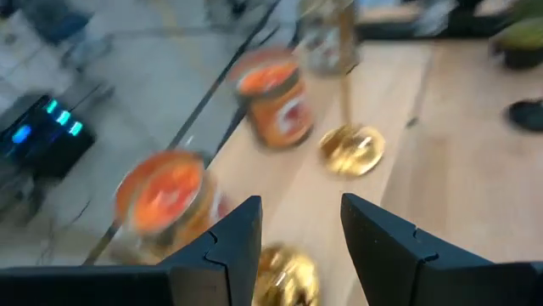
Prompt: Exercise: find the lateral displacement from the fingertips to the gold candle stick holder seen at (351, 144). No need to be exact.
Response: Close to 7cm to the right.

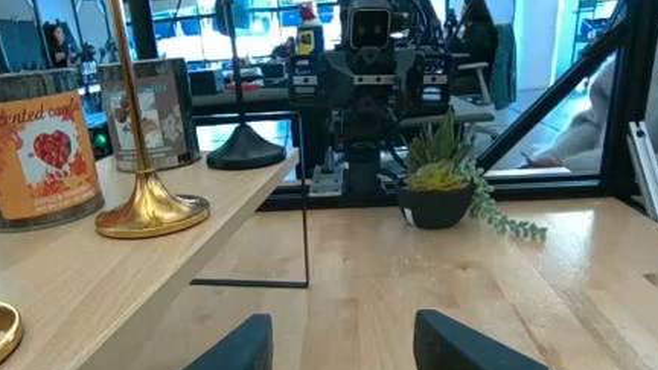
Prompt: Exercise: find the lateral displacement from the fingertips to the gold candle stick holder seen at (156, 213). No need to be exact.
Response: Close to 9cm to the left.

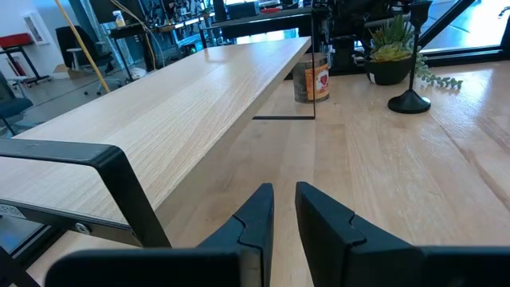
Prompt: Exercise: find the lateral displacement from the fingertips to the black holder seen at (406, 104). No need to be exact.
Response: Close to 26cm to the right.

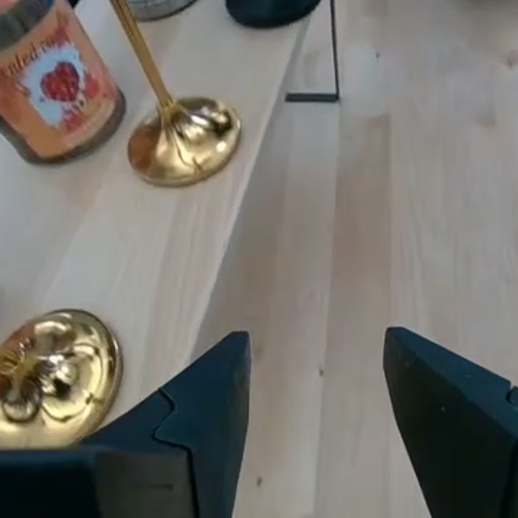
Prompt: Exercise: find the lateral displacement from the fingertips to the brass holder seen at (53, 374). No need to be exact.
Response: Close to 10cm to the left.

